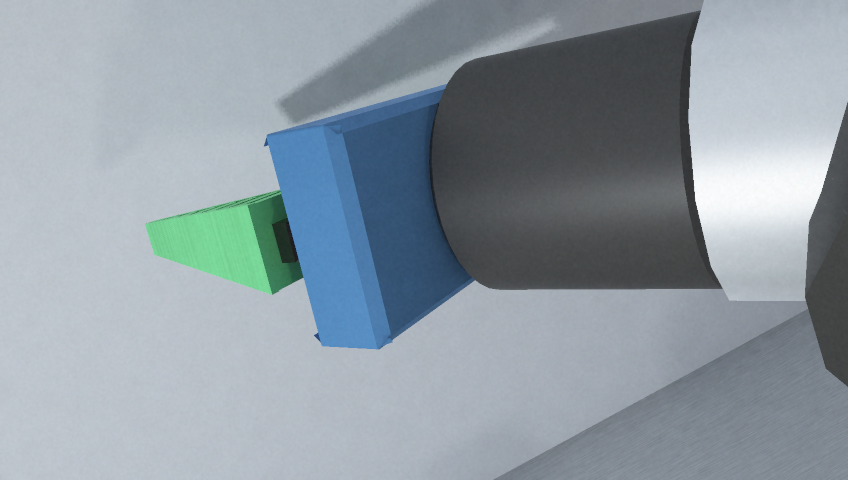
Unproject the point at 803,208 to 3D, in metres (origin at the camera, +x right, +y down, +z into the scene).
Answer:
(0.076, -0.006, 0.150)

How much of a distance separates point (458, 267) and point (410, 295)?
0.96 inches

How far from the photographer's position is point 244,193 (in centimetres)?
33.5

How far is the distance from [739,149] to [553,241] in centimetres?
5.1

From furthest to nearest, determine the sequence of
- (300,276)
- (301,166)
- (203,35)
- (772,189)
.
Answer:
(203,35), (300,276), (301,166), (772,189)

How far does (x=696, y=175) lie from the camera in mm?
159

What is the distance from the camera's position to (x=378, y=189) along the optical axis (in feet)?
0.61

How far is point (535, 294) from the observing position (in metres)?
0.45

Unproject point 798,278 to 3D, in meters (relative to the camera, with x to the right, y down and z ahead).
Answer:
(0.081, 0.008, 0.162)

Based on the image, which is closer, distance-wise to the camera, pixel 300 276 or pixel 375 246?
pixel 375 246

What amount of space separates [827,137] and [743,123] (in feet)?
0.05

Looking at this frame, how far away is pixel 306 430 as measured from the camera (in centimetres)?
44.4

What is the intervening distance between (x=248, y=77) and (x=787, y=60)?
0.21 m

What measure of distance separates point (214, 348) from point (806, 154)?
0.31m

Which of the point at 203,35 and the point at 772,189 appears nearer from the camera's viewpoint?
the point at 772,189

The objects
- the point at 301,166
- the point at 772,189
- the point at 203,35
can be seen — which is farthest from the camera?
the point at 203,35

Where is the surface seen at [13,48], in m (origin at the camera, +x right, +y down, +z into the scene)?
(-0.146, -0.068, 0.267)

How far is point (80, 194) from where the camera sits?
0.31 m

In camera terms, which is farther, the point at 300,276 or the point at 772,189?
the point at 300,276

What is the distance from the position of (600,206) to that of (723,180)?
30mm

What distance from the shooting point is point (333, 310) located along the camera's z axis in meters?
0.19

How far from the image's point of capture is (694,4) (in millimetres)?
366

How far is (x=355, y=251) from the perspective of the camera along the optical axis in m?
0.18
